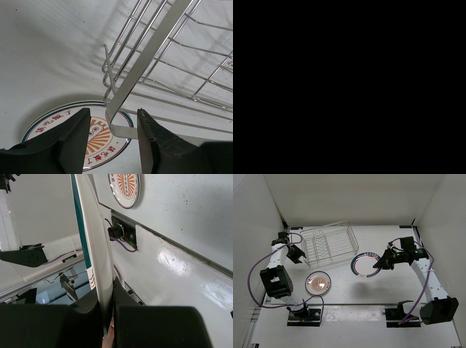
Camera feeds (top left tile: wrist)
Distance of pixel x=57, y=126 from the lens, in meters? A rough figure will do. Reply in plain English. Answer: Seen from the camera, pixel x=57, y=126 lies at a depth of 0.10 m.
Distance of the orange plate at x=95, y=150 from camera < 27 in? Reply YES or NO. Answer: YES.
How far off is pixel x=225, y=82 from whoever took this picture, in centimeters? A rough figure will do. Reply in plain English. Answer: From the lens, pixel x=225, y=82 is about 36 cm away.
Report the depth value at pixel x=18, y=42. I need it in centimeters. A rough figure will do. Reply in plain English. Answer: The z-distance from the camera to pixel x=18, y=42 is 21 cm.
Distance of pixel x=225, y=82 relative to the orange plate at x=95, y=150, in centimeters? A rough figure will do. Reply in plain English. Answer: distance from the orange plate at x=95, y=150 to pixel x=225, y=82 is roughly 28 cm
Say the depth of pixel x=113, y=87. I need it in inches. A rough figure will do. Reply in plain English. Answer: Relative to the camera, pixel x=113, y=87 sits at a depth of 7 in.
